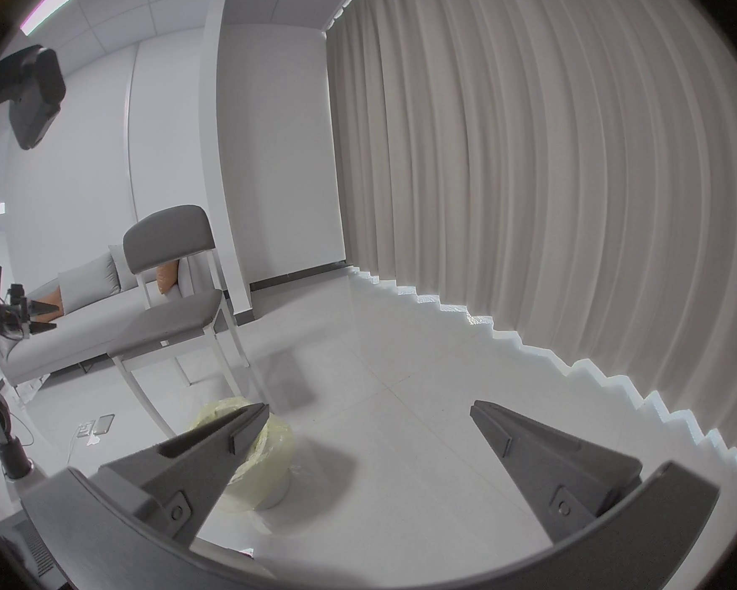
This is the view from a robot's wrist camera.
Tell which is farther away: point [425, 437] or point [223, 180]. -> Point [223, 180].
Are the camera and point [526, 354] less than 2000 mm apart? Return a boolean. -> True
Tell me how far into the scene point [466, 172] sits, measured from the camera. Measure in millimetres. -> 1020 mm.
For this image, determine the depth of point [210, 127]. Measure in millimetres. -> 956 mm.
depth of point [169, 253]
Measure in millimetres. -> 672 mm.
